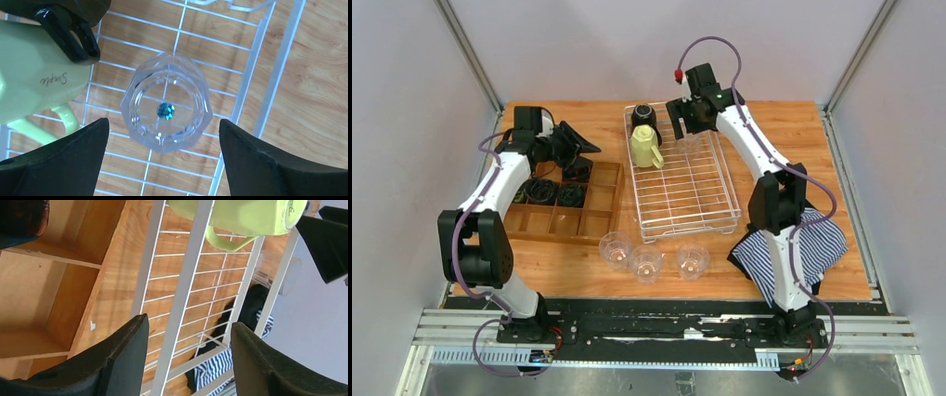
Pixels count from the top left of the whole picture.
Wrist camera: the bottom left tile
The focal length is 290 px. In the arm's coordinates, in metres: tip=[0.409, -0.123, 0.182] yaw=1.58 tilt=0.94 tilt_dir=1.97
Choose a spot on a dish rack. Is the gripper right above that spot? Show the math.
Dish rack: pixel (186, 277)
Spot straight below the gripper: (59, 254)
Offset right in the image ~ 0.079 m
Offset up in the image ~ -0.034 m
Image right, in the arm's axes = (cos(yaw), sin(yaw)) = (cos(1.58), sin(1.58)) = (-0.009, 1.000)
Image up, in the arm's axes = (-sin(yaw), cos(yaw)) = (-1.000, -0.009)
Move = offset right * image right + offset up * image up = 0.079 * (-0.009, 1.000) + (-0.034) * (-1.000, -0.009) = (0.033, 0.079) m
New position = tip + move = (0.409, -0.123) + (0.033, 0.079) = (0.442, -0.044) m
Distance to move = sqrt(0.033**2 + 0.079**2) = 0.086 m
Lined up (within 0.02 m)? 0.086 >= 0.02, so no
